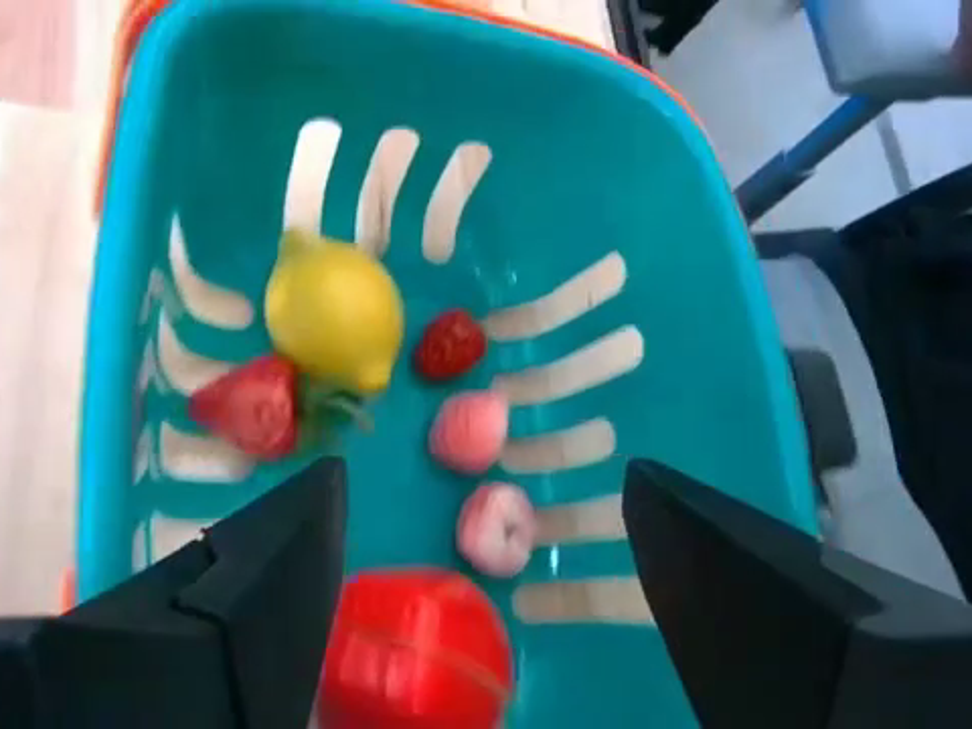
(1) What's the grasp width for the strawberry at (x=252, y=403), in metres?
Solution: 0.034 m
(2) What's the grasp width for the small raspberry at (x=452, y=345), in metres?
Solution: 0.029 m
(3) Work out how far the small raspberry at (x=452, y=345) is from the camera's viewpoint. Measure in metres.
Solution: 0.241 m
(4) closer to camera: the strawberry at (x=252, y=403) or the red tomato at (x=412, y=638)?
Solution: The red tomato
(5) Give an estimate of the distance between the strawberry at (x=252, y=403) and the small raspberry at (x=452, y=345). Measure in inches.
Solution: 3.1 in
